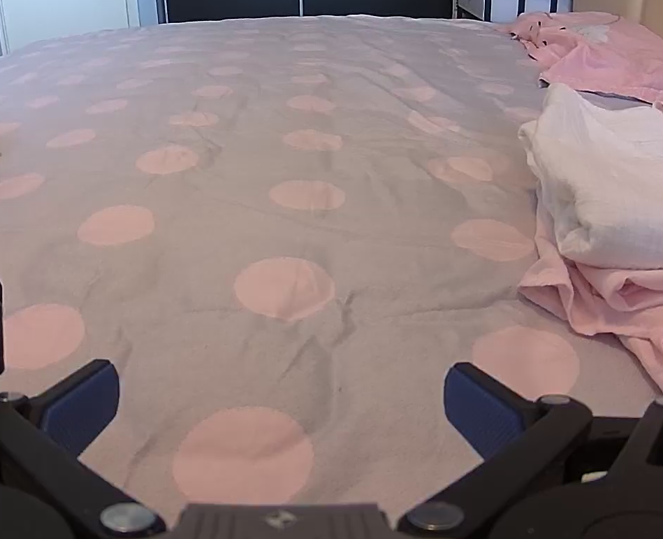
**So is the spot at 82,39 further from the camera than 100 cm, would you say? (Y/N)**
Y

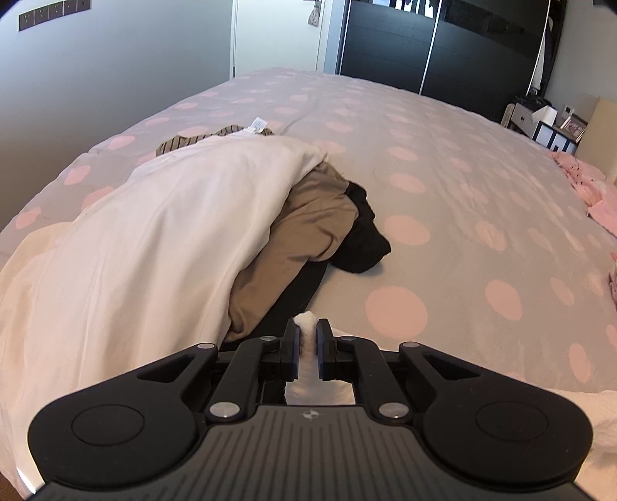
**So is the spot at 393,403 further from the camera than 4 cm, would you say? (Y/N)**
Y

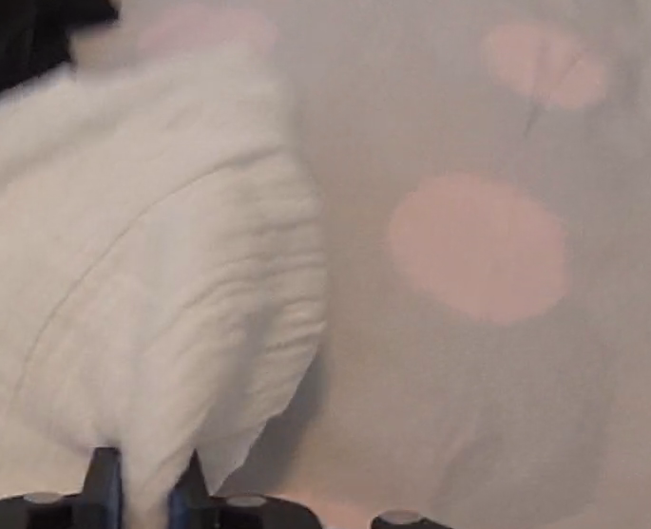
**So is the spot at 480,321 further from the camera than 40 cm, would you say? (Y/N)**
N

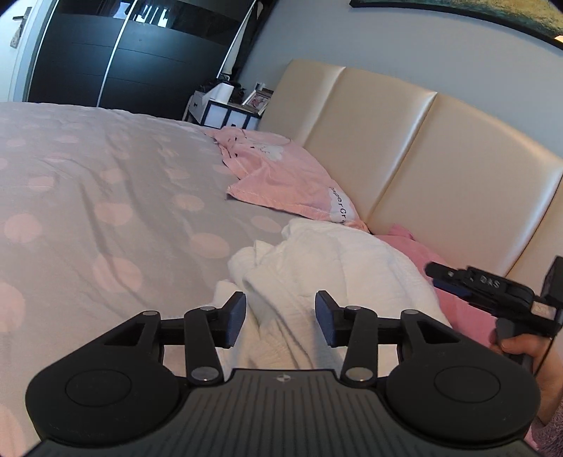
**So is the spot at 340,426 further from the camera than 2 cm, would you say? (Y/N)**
Y

